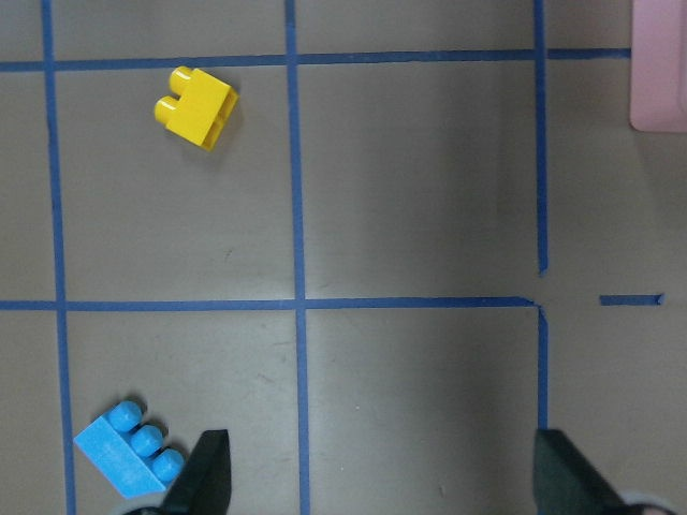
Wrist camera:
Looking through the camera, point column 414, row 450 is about 50.2 cm away.
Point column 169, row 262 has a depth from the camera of 49.7 cm.
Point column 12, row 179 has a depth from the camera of 49.5 cm.
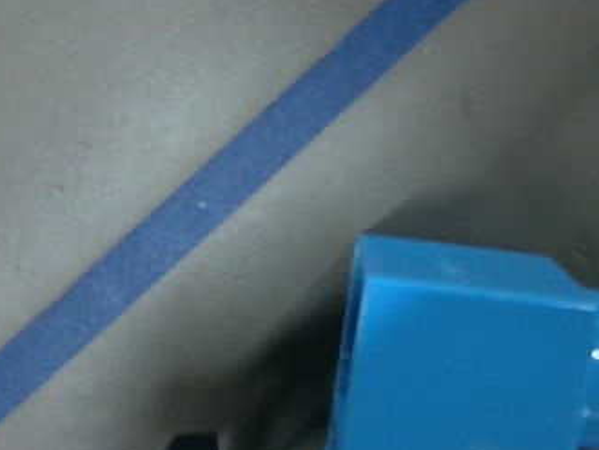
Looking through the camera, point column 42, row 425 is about 16.9 cm away.
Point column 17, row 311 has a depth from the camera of 16.4 cm.
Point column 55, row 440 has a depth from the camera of 16.9 cm.
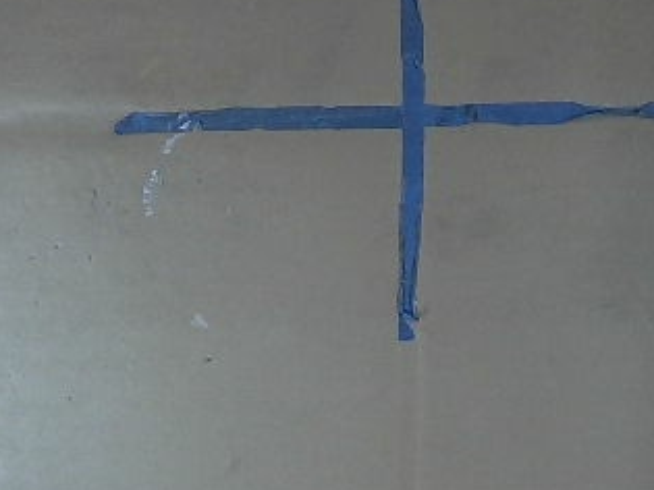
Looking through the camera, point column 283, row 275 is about 44.5 cm away.
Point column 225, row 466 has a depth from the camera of 45.2 cm.
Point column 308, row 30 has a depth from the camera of 43.6 cm.
